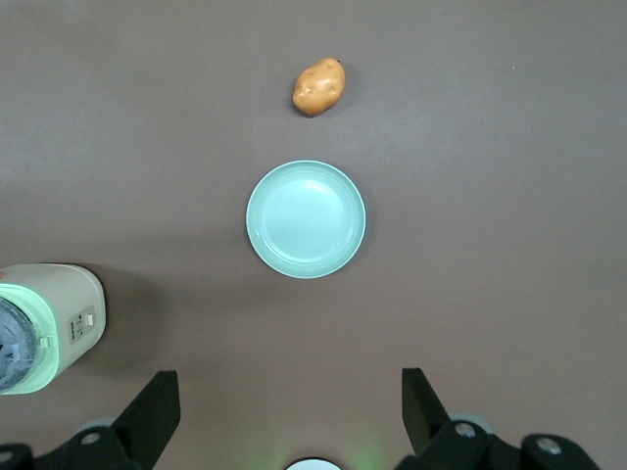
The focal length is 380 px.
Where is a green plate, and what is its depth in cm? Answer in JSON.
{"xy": [306, 214], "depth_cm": 64.5}
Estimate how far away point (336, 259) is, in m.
0.649
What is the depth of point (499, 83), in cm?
62.0
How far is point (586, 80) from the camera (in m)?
0.621
